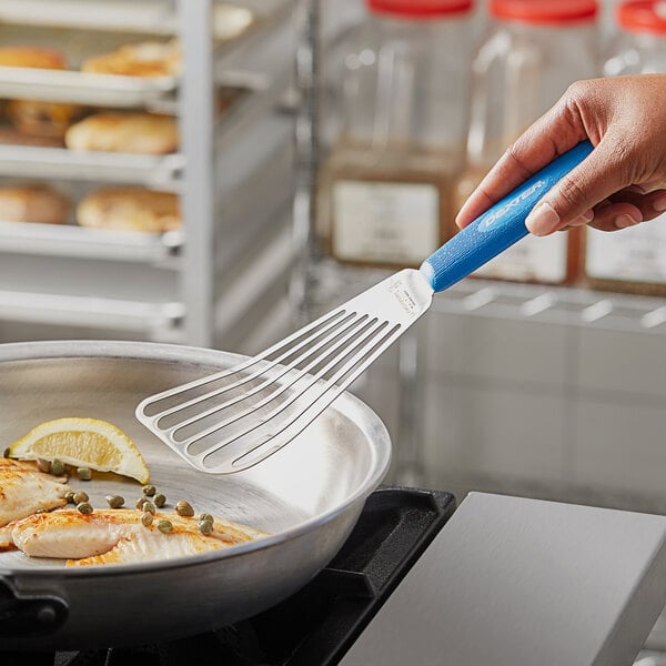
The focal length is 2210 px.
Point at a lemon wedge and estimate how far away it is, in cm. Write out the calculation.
Pixel: (83, 446)
Edges: (14, 442), (142, 456)
Span in pixels = sqrt((142 - 14)^2 + (456 - 442)^2) = 129 px
True span ≈ 7.1 cm
Depth = focal length * true span / span in pixels = 2210 * 7.1 / 129 = 121.6 cm
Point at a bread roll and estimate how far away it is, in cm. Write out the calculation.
Pixel: (124, 133)
Edges: (66, 133), (177, 133)
Span in pixels = 177 - 66 = 111 px
True span ≈ 10.7 cm
Depth = focal length * true span / span in pixels = 2210 * 10.7 / 111 = 213.0 cm
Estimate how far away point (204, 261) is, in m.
2.091
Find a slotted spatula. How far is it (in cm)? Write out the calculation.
Pixel: (330, 347)
Edges: (177, 451), (589, 151)
Span in pixels = sqrt((589 - 177)^2 + (451 - 151)^2) = 510 px
True span ≈ 27.9 cm
Depth = focal length * true span / span in pixels = 2210 * 27.9 / 510 = 120.9 cm
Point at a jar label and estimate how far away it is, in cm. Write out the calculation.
Pixel: (385, 222)
Edges: (332, 220), (439, 223)
Span in pixels = sqrt((439 - 332)^2 + (223 - 220)^2) = 107 px
True span ≈ 9.8 cm
Depth = focal length * true span / span in pixels = 2210 * 9.8 / 107 = 202.4 cm
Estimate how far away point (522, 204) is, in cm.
122.6
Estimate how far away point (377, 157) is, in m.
2.047
